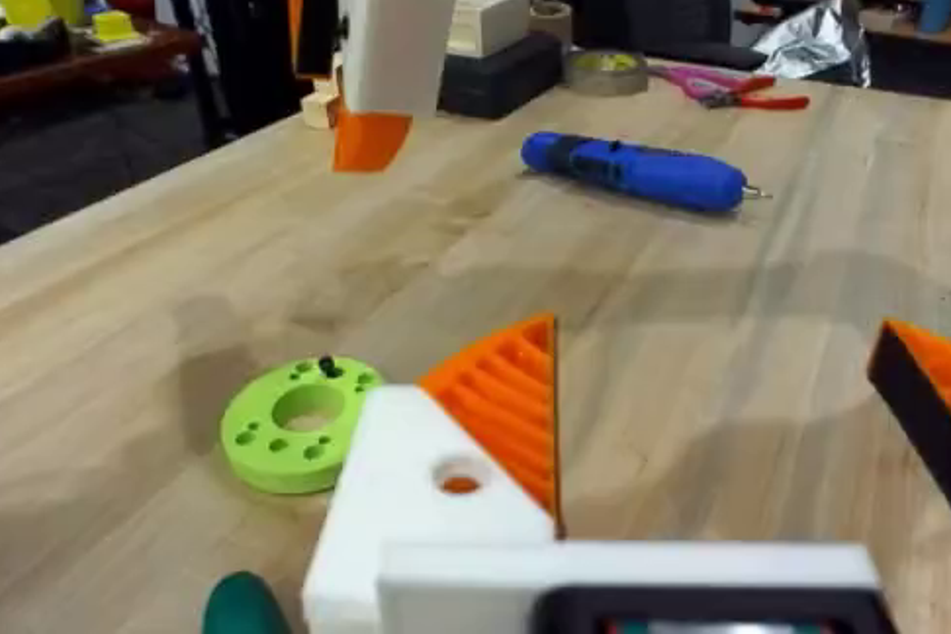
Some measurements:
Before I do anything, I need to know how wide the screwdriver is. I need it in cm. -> 4.3
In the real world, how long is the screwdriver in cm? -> 22.3
